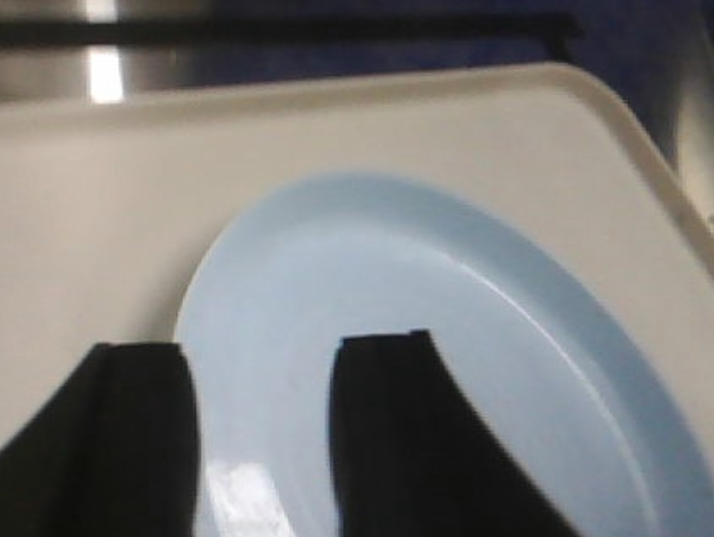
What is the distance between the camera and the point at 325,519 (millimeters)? 252 mm
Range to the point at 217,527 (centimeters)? 23.3 cm
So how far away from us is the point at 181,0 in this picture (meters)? 0.332 m
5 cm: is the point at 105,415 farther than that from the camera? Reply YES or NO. YES
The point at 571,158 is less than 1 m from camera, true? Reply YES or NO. YES
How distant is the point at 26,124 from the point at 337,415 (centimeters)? 21.3 cm
